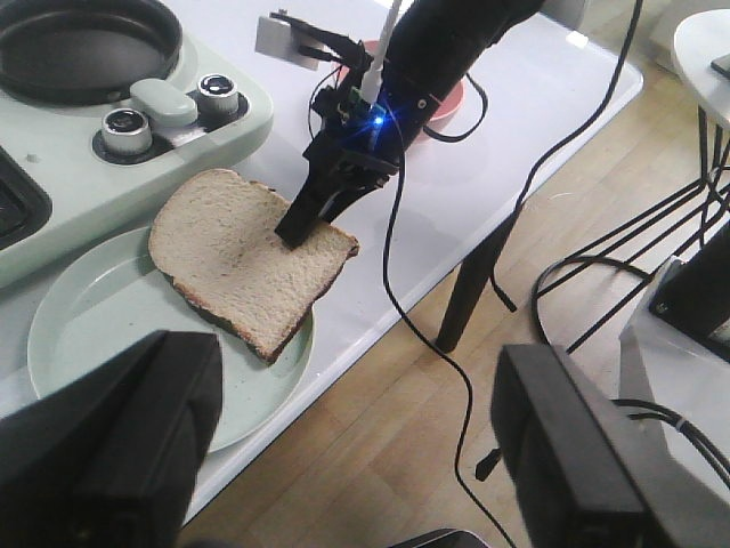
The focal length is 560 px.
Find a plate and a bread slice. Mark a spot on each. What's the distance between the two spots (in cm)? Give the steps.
Plate: at (110, 297), depth ~ 40.9 cm
Bread slice: at (213, 242), depth ~ 41.5 cm
Gap in the image plane ~ 8.3 cm
Depth gap = 41.5 - 40.9 = 0.6 cm
Distance = sqrt(gap in the image plane**2 + depth gap**2) = sqrt(8.3**2 + 0.6**2) = 8.3 cm
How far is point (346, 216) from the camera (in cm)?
51.0
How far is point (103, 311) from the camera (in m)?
0.40
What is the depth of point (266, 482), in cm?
109.6
